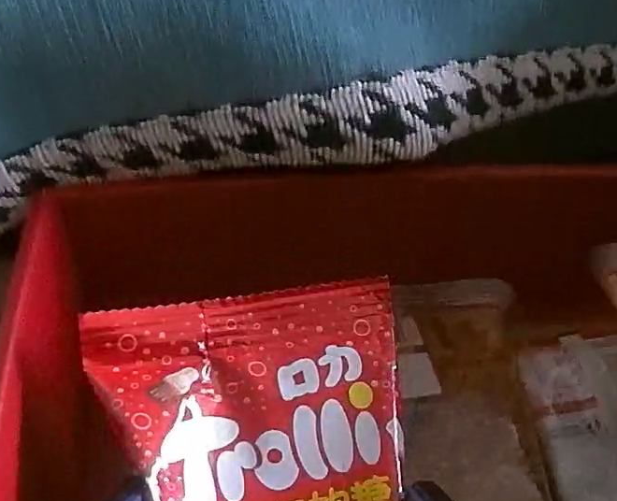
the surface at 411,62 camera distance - 19 cm
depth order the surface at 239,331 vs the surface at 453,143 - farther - the surface at 453,143
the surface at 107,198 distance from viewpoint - 20 cm
